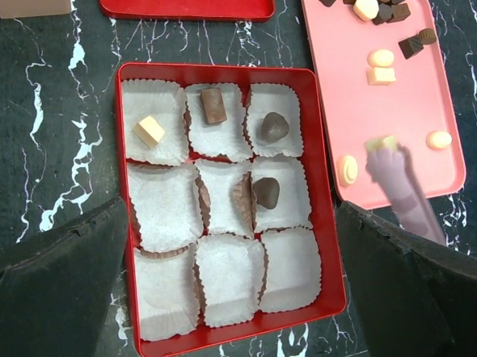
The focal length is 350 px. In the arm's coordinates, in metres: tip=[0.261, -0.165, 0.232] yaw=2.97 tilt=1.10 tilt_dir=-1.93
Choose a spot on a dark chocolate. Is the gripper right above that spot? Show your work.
Dark chocolate: pixel (264, 187)
Going straight down, the gripper lands at: (157, 220)
Offset right in the picture ≈ 0.106 m
Offset up in the picture ≈ 0.036 m
Picture right, in the arm's axes = (cos(yaw), sin(yaw)) = (cos(2.97), sin(2.97)) = (-0.985, 0.171)
Picture up, in the arm's axes = (-sin(yaw), cos(yaw)) = (-0.171, -0.985)
Move = offset right × picture right + offset up × picture up = 0.106 × (-0.985, 0.171) + 0.036 × (-0.171, -0.985) = (-0.111, -0.017) m
Goal = tip + move = (0.261, -0.165) + (-0.111, -0.017) = (0.150, -0.182) m
Length of the move = √((-0.111)² + (-0.017)²) = 0.112 m
Lined up (within 0.02 m)? 0.112 ≥ 0.02, so no
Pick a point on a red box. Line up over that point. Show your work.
Red box: pixel (188, 74)
Going straight down, the gripper lands at: (157, 220)
Offset right in the picture ≈ 0.018 m
Offset up in the picture ≈ 0.140 m
Picture right, in the arm's axes = (cos(yaw), sin(yaw)) = (cos(2.97), sin(2.97)) = (-0.985, 0.171)
Picture up, in the arm's axes = (-sin(yaw), cos(yaw)) = (-0.171, -0.985)
Move = offset right × picture right + offset up × picture up = 0.018 × (-0.985, 0.171) + 0.140 × (-0.171, -0.985) = (-0.042, -0.135) m
Goal = tip + move = (0.261, -0.165) + (-0.042, -0.135) = (0.219, -0.300) m
Length of the move = √((-0.042)² + (-0.135)²) = 0.141 m
Lined up before the move (within 0.02 m)? 0.141 ≥ 0.02, so no
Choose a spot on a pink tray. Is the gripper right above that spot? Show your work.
Pink tray: pixel (403, 110)
Going straight down, the gripper lands at: (157, 220)
Offset right in the picture ≈ 0.324 m
Offset up in the picture ≈ 0.155 m
Picture right, in the arm's axes = (cos(yaw), sin(yaw)) = (cos(2.97), sin(2.97)) = (-0.985, 0.171)
Picture up, in the arm's axes = (-sin(yaw), cos(yaw)) = (-0.171, -0.985)
Move = offset right × picture right + offset up × picture up = 0.324 × (-0.985, 0.171) + 0.155 × (-0.171, -0.985) = (-0.346, -0.097) m
Goal = tip + move = (0.261, -0.165) + (-0.346, -0.097) = (-0.085, -0.262) m
Length of the move = √((-0.346)² + (-0.097)²) = 0.359 m
Lined up (within 0.02 m)? 0.359 ≥ 0.02, so no
